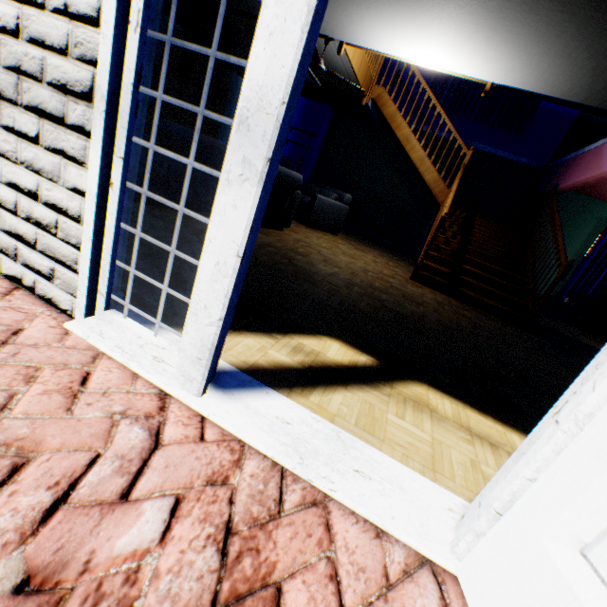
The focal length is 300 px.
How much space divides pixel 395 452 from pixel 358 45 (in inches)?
245

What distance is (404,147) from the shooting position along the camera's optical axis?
25.0 ft

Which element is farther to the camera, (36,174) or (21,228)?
(21,228)

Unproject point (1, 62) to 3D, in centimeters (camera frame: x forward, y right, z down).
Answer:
(122, -122, -97)

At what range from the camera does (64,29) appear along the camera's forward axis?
109 cm

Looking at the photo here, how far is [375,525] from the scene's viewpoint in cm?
118

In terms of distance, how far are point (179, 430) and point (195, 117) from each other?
10104 millimetres

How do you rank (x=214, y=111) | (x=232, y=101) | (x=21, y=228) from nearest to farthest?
(x=21, y=228), (x=214, y=111), (x=232, y=101)

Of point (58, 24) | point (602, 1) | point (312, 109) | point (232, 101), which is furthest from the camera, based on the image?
point (232, 101)

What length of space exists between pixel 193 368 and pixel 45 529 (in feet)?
1.95

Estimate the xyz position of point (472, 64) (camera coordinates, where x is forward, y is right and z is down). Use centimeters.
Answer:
(434, 242, -343)

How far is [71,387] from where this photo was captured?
123 cm

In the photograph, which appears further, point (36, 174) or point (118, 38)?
point (36, 174)

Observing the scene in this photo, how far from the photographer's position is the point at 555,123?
8203 millimetres

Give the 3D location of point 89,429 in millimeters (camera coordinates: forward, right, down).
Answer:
(1098, -774, 454)

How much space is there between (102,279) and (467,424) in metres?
2.13

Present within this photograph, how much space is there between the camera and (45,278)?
145 cm

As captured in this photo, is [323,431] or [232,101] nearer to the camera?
[323,431]

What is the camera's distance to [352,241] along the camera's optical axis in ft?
25.5

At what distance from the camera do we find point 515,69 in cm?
409

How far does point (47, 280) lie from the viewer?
1.45 metres

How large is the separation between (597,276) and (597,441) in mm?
10793

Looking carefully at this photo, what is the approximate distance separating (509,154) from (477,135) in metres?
1.06
